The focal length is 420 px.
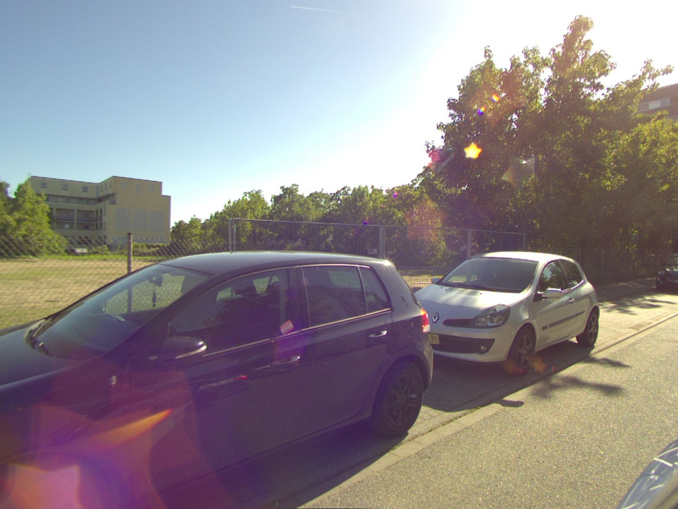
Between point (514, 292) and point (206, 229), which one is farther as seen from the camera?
point (206, 229)

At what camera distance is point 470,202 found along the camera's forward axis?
14.1m

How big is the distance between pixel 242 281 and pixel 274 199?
64.2 metres

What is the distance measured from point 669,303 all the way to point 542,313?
976 centimetres

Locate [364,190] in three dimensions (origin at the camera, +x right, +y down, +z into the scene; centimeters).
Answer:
(280, -677, 4619)

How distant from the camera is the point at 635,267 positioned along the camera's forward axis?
24.3m

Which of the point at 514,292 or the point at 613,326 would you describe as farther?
the point at 613,326

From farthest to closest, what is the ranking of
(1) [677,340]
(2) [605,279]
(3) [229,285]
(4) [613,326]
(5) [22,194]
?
(5) [22,194], (2) [605,279], (4) [613,326], (1) [677,340], (3) [229,285]

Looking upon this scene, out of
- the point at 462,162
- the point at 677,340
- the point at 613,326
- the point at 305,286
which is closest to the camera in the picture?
the point at 305,286

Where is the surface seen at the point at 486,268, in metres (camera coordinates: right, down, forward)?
(2.56, 0.23, 7.36)

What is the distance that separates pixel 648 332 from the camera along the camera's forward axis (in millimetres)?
8111

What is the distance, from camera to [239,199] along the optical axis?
71.1m

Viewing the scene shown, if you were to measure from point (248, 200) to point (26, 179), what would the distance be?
45544 millimetres

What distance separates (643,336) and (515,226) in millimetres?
6794

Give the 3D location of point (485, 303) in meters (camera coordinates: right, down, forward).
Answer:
(1.80, 0.57, 5.22)

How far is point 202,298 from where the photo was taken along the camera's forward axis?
3849 millimetres

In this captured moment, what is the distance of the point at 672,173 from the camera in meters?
24.4

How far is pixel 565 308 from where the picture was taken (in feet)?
19.7

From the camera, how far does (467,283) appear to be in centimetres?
610

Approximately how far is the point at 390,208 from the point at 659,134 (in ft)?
83.7

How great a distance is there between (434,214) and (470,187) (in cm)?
373

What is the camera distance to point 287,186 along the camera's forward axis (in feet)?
217

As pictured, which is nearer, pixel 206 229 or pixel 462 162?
pixel 462 162
